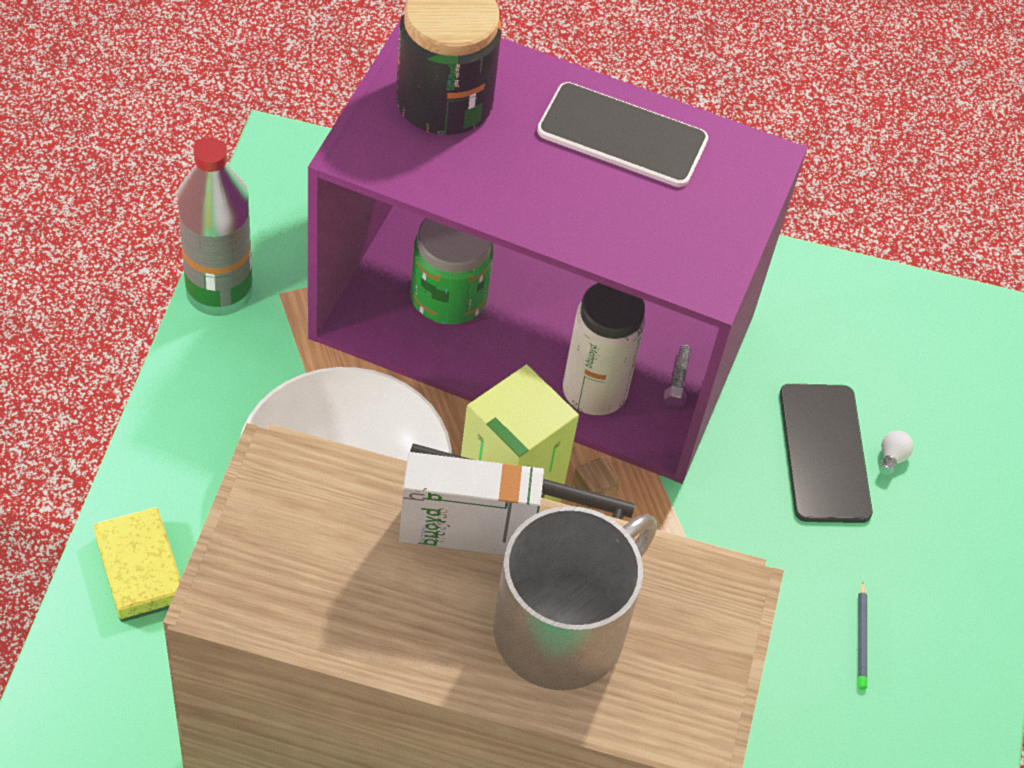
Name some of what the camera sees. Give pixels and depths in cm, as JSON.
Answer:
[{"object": "phone", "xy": [623, 134], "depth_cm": 172.7}, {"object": "box", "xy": [466, 502], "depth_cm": 125.8}]

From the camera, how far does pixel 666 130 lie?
1735 mm

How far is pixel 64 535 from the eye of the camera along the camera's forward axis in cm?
253.6

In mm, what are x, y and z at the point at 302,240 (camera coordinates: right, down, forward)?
(-214, -146, 1969)

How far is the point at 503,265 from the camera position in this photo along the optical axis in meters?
1.96

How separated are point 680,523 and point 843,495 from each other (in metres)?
0.16

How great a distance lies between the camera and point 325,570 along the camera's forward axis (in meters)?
1.29

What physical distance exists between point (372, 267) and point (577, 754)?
0.80m

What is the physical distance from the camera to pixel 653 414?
187.3 cm

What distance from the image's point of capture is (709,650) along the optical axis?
128.4 cm

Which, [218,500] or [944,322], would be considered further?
[944,322]

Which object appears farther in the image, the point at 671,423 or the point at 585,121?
the point at 671,423

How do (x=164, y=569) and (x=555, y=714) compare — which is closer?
(x=555, y=714)

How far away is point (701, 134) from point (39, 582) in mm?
1190

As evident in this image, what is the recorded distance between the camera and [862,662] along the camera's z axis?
5.723ft

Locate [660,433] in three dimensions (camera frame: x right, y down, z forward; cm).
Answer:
(14.3, 4.8, 186.1)

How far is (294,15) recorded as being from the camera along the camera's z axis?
3.10m

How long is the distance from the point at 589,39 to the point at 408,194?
151.4 centimetres
